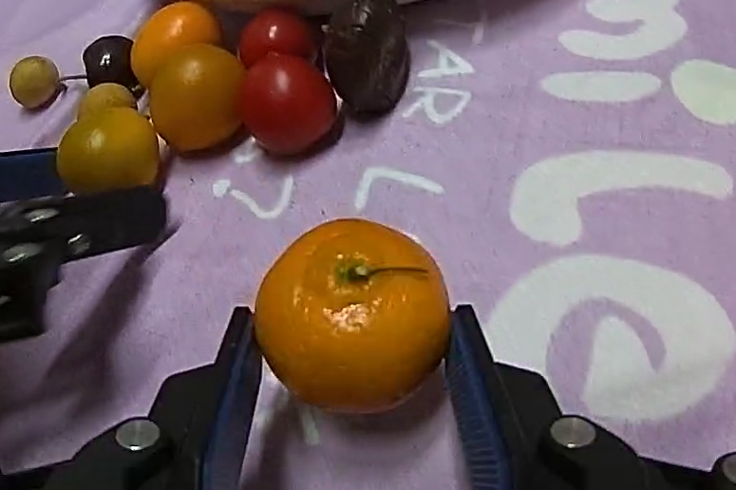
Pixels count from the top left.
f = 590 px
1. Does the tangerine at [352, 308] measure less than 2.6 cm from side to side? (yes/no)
No.
